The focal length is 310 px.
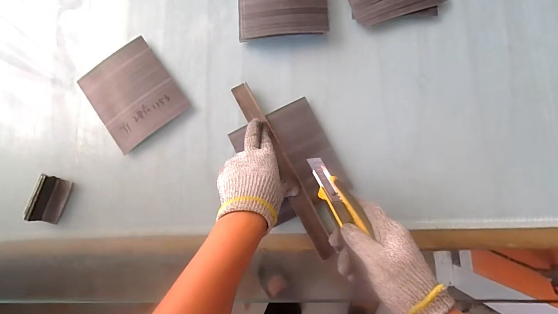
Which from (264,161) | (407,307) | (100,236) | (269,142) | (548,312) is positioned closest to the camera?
(407,307)

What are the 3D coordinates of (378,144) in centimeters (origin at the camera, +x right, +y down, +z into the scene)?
(15.2, -1.9, 47.2)

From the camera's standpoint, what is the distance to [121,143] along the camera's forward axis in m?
0.487

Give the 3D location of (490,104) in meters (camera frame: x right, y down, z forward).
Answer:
(0.314, -0.078, 0.456)

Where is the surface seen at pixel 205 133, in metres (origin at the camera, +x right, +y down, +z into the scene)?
(-0.118, -0.038, 0.490)

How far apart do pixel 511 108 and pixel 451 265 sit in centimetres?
77.6

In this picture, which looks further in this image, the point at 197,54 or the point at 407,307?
the point at 197,54

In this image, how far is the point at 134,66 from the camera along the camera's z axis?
0.509 metres

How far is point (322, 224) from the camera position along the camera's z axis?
43.9 cm

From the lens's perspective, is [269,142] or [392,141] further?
[392,141]

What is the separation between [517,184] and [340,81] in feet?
0.958

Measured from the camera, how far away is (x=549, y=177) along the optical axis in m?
0.430

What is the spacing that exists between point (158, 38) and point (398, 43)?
0.392 metres

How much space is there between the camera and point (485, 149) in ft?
1.471

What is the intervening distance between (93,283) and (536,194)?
637mm

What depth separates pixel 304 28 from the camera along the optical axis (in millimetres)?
473

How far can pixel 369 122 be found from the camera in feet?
1.570

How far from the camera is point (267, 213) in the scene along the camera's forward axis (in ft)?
1.106

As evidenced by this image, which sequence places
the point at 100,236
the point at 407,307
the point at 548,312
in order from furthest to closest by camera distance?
the point at 548,312 > the point at 100,236 > the point at 407,307

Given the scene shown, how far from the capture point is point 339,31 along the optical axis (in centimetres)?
48.9

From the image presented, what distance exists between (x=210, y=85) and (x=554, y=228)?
0.543 meters

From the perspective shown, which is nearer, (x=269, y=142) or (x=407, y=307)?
(x=407, y=307)

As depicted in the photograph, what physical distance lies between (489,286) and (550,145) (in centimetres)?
70.2
